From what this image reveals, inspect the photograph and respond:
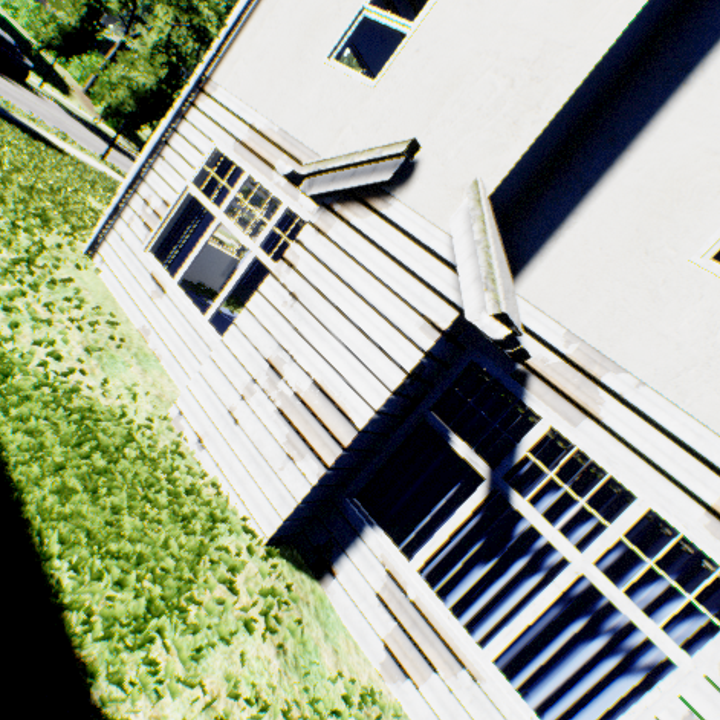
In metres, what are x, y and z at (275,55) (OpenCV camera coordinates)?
(-1.18, -4.25, 6.84)

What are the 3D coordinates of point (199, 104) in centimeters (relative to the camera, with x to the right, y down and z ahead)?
(-246, -390, 744)

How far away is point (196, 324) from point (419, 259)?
347cm

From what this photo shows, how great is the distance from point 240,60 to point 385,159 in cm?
402

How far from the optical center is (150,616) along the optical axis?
3.17 meters

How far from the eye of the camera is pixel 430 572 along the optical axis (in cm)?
480

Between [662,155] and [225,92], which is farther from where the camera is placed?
[225,92]

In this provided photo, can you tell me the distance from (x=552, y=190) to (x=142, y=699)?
16.6ft

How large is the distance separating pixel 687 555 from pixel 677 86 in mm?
3949

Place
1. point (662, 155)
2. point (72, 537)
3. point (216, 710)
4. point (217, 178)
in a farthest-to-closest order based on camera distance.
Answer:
point (217, 178), point (662, 155), point (72, 537), point (216, 710)

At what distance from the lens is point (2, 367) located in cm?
430

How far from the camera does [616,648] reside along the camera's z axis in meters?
4.07

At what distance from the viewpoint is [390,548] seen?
4.76 meters

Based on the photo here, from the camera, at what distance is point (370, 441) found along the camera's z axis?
478 cm

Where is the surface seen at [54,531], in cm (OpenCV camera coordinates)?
(-204, 114, 321)

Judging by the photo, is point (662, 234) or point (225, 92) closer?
point (662, 234)

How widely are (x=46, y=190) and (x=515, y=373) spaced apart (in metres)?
10.1

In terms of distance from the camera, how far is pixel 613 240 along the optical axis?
14.2 feet

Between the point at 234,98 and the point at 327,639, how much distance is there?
703cm

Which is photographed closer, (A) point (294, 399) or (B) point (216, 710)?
(B) point (216, 710)

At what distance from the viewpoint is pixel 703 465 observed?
3.73 m

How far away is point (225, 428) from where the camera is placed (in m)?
5.19

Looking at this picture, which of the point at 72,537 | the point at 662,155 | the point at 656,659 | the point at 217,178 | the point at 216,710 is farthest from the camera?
the point at 217,178
